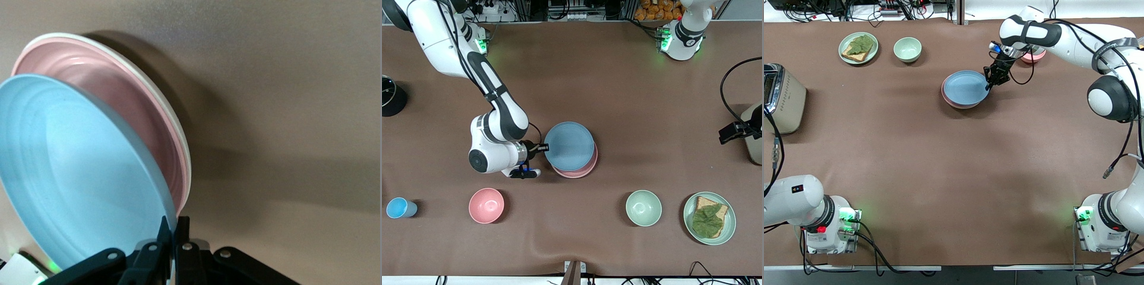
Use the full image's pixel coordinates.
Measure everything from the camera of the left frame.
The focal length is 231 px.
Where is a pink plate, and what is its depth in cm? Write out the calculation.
Location: (127, 97)
Endpoints: (35, 38), (190, 170)
Size in pixels = √((190 − 35)² + (170 − 38)²) = 204 px
Physical size ≈ 15.6 cm
Distance = focal length × physical size / size in pixels = 231 × 15.6 / 204 = 17.7 cm
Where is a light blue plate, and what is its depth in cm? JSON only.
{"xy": [78, 183], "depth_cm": 19.4}
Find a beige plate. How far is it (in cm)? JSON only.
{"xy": [176, 123], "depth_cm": 15.4}
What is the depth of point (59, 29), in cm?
19.9
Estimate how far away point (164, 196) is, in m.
0.133
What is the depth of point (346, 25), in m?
0.116
